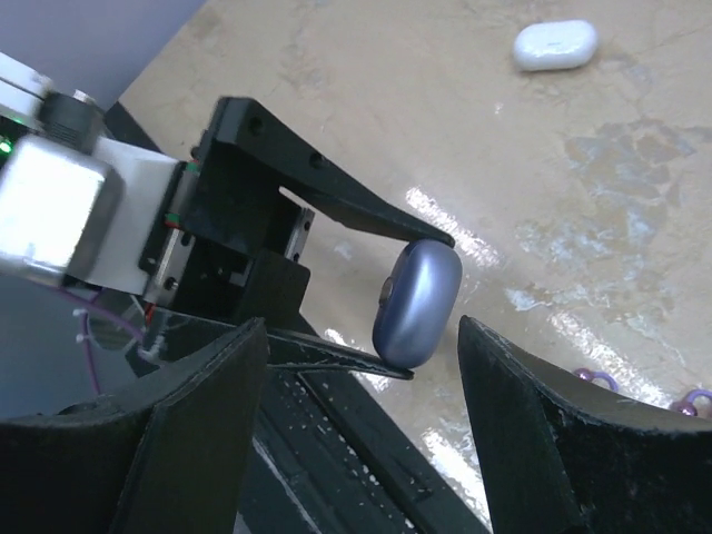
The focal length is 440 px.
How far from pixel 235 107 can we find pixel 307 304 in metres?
0.246

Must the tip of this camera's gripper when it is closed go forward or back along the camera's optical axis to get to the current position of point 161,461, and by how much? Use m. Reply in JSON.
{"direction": "back", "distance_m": 0.077}

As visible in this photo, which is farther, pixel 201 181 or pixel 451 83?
pixel 451 83

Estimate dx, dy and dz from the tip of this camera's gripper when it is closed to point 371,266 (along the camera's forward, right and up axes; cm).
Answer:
(24.3, 0.7, 2.4)

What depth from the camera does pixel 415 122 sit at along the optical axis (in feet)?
1.356

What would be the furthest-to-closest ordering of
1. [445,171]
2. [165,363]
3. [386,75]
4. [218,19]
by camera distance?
[218,19] > [386,75] > [445,171] > [165,363]

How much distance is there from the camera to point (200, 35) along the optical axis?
21.61 inches

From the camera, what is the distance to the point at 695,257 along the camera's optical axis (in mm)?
309

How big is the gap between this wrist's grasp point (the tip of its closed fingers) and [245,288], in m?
0.088

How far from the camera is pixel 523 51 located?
37.1 centimetres

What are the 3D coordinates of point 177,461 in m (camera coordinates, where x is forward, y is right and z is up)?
(0.078, -0.034, -0.034)

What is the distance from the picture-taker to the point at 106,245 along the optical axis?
16.6cm

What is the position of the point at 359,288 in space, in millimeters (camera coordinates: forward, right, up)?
(390, -4, -13)

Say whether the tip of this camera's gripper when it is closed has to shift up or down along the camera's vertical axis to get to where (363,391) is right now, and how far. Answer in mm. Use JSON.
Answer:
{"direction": "down", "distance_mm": 80}

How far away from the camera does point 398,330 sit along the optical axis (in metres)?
0.201

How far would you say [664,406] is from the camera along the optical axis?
0.964 ft

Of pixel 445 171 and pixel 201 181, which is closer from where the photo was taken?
pixel 201 181

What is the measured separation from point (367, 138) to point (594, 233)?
22.1 cm

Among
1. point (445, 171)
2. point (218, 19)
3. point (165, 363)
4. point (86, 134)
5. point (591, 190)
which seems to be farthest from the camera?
point (218, 19)

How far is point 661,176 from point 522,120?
0.385ft

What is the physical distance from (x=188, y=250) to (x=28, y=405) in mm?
444

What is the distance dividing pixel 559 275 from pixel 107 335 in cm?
44.8

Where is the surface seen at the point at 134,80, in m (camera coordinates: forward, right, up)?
(0.592, -0.316, 0.264)

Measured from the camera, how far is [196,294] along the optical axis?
0.661ft

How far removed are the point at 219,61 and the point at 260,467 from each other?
18.01 inches

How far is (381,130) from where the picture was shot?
0.424m
